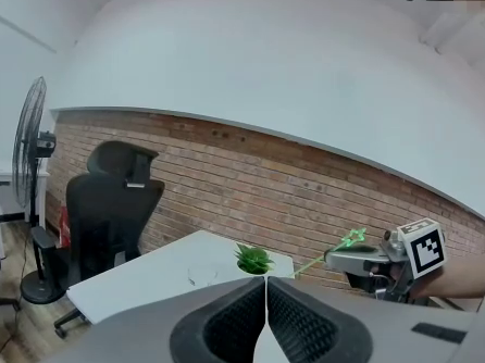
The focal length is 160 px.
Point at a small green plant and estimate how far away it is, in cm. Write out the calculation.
Location: (252, 260)
Edge pixels: (236, 256), (271, 264)
Size in pixels = √((271 - 236)² + (264 - 256)²) = 36 px
Actual size ≈ 12.2 cm
Distance = focal length × actual size / size in pixels = 160 × 12.2 / 36 = 54.2 cm
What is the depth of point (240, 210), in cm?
100.9
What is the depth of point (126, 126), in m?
1.05
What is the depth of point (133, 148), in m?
0.56
